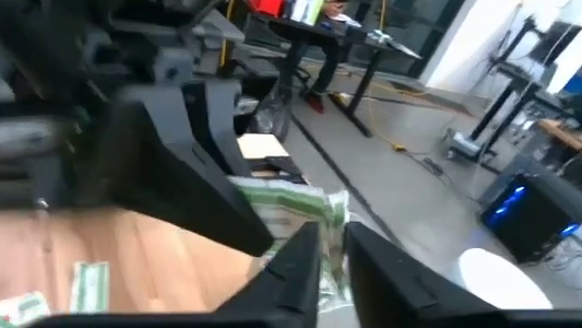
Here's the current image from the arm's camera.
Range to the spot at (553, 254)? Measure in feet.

8.2 feet.

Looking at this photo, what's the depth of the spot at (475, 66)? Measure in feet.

15.9 feet.

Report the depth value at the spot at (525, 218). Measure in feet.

8.0 feet.

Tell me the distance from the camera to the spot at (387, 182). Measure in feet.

8.8 feet.

